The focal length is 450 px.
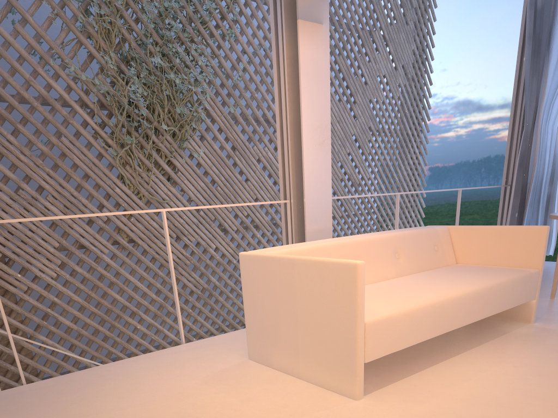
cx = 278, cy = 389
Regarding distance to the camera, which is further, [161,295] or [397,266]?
[161,295]

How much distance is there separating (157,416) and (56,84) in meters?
2.34

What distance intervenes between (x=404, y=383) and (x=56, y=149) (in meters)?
3.89

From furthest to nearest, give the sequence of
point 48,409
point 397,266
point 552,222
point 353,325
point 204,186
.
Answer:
point 204,186
point 552,222
point 397,266
point 48,409
point 353,325

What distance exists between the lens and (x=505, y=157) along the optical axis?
9.42ft

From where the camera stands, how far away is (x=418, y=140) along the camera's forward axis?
4938 millimetres

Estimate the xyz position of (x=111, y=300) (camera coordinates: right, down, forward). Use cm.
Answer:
(-163, -86, 436)

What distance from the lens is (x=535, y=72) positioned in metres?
2.53

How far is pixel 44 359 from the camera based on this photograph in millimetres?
4133

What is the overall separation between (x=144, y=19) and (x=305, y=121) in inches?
66.2

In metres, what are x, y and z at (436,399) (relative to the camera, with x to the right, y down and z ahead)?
(0.40, 0.03, 1.14)

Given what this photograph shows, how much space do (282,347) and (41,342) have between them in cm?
350

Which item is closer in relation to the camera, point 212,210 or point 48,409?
point 48,409

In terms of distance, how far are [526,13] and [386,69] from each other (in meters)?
1.97

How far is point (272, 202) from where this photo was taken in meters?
1.82

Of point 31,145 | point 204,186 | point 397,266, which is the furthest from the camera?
point 204,186

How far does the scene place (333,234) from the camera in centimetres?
431

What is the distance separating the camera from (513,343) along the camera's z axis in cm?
150

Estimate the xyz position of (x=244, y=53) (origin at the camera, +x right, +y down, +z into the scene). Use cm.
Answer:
(-25, -242, 324)

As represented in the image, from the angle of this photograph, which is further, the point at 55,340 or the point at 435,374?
the point at 55,340

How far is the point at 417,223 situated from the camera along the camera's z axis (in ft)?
17.4

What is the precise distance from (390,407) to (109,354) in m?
2.45

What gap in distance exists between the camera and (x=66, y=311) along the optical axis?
9.22ft
